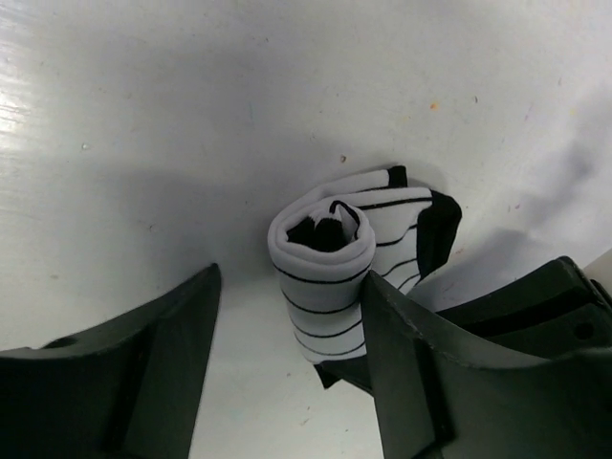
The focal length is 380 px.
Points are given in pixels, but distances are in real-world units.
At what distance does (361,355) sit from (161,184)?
0.387 feet

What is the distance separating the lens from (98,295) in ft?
0.449

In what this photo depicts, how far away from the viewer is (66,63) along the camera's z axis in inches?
3.84

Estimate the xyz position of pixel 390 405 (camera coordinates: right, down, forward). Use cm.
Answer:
(2.2, 4.4, 9.3)

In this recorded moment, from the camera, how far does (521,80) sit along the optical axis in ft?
0.531

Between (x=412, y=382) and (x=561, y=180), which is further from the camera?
(x=561, y=180)

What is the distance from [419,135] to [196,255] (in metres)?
0.103

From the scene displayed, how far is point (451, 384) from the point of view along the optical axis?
5.5cm

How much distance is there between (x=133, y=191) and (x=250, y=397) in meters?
0.136

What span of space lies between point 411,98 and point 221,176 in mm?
79

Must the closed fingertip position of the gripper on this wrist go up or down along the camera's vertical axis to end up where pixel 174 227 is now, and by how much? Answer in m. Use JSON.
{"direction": "up", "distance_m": 0.019}

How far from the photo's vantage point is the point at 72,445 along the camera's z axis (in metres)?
0.060

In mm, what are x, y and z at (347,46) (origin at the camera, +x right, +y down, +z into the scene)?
(14, -62, 124)

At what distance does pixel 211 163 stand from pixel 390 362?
0.277ft

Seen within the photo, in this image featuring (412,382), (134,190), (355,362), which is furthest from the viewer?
(355,362)

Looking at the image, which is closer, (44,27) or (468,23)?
(44,27)

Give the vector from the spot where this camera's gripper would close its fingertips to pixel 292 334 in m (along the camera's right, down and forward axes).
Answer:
(0.000, 0.035, 0.042)

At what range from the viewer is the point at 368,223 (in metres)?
0.141

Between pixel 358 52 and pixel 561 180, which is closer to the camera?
pixel 358 52

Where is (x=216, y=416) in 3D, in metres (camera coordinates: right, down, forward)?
(-0.048, 0.101, 0.204)

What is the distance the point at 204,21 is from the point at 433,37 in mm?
82

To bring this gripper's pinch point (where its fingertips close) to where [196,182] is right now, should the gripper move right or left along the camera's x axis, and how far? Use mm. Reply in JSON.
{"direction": "left", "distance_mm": 31}

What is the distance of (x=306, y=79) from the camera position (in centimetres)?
12.5

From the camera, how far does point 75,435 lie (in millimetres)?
60

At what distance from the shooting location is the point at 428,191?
16.3 cm

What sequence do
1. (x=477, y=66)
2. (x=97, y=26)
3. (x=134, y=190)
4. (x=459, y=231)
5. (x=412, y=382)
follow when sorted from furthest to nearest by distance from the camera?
1. (x=459, y=231)
2. (x=477, y=66)
3. (x=134, y=190)
4. (x=97, y=26)
5. (x=412, y=382)

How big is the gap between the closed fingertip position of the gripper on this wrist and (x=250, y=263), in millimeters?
19
